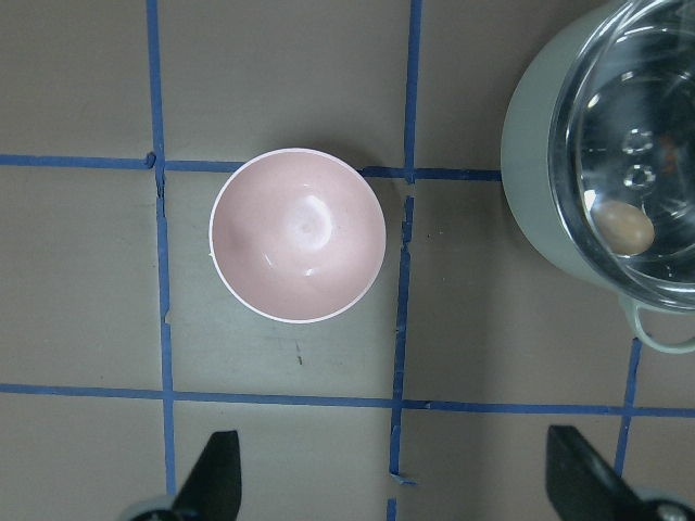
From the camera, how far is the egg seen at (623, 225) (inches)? 16.5 in
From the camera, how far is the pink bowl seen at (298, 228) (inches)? 19.0 in
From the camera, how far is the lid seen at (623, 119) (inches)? 16.7 in
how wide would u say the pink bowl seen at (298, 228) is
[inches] 5.8 in
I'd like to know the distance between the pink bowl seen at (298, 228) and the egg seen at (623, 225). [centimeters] 28.6 cm
